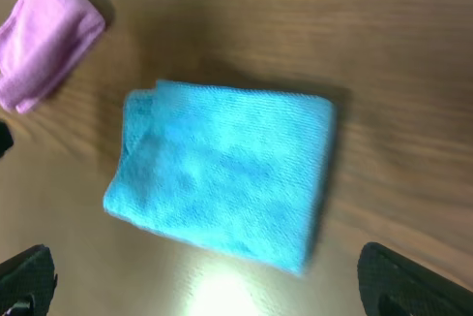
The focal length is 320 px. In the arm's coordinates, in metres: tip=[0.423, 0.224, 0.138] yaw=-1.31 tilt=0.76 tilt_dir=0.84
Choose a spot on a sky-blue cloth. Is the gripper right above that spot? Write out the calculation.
Sky-blue cloth: at (218, 183)
Going straight down, the gripper lands at: (285, 241)
Error right in the image ≈ -0.041 m
Error up in the image ≈ 0.036 m
Image right, in the arm's axes = (cos(yaw), sin(yaw)) = (cos(-1.31), sin(-1.31)) = (0.258, -0.966)
Image up, in the arm's axes = (-sin(yaw), cos(yaw)) = (0.966, 0.258)
Move = error right × image right + error up × image up = -0.041 × (0.258, -0.966) + 0.036 × (0.966, 0.258) = (0.024, 0.049) m
Target = tip + move = (0.423, 0.224) + (0.024, 0.049) = (0.447, 0.273) m
Length of the move = √(0.024² + 0.049²) = 0.055 m
Lined up (within 0.02 m)? 0.055 ≥ 0.02, so no
